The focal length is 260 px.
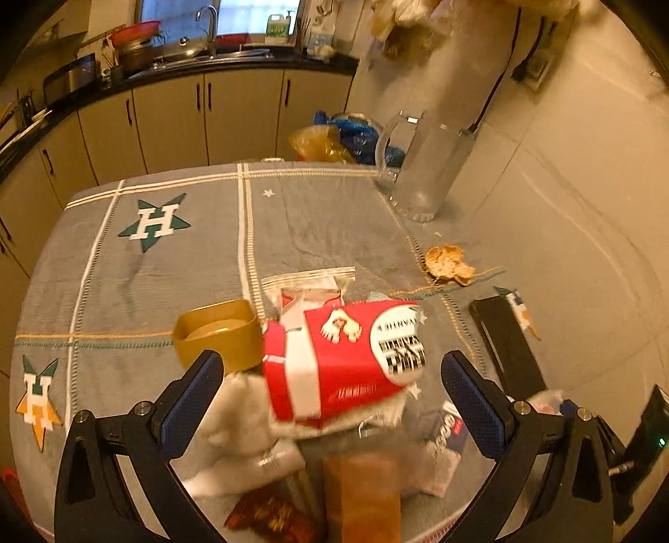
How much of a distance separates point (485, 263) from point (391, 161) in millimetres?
550

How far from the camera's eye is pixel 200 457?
0.467 feet

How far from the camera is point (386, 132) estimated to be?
318 millimetres

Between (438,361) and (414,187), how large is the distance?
240mm

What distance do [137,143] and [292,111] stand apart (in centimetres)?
82.5

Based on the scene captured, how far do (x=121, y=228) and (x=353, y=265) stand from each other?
0.30 m

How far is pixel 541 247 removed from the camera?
1.232 feet

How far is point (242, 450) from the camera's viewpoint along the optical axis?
0.423 feet

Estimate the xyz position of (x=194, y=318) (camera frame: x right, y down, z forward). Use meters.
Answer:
(-0.099, 0.030, 0.164)

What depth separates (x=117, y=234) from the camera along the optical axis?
9.50 inches

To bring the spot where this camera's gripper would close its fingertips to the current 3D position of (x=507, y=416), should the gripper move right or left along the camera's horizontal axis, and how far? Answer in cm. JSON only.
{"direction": "right", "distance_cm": 5.5}

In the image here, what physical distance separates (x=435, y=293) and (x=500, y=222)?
13.31 inches

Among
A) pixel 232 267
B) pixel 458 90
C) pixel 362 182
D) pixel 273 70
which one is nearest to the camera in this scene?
pixel 232 267

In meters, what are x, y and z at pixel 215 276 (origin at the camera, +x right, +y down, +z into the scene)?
(-0.118, -0.001, 0.242)

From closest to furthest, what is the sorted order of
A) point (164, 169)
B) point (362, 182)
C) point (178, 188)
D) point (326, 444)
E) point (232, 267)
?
point (326, 444) < point (232, 267) < point (178, 188) < point (362, 182) < point (164, 169)

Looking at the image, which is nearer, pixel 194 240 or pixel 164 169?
pixel 194 240

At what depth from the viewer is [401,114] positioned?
0.940 feet

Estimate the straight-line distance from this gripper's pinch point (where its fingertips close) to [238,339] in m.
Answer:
0.06

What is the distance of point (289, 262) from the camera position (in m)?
0.27

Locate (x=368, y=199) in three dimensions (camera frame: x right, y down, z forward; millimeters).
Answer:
(54, -117, 371)

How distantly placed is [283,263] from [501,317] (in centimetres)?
28.0

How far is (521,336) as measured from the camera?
0.27m

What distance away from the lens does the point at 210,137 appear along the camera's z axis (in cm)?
104.6

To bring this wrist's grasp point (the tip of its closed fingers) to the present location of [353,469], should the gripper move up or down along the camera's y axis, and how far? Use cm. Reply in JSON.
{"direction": "down", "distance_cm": 10.1}

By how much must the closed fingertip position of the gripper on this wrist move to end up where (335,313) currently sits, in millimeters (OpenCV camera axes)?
(2, -13, 25)

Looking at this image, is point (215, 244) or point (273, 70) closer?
point (215, 244)

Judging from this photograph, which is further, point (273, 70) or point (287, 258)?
point (273, 70)
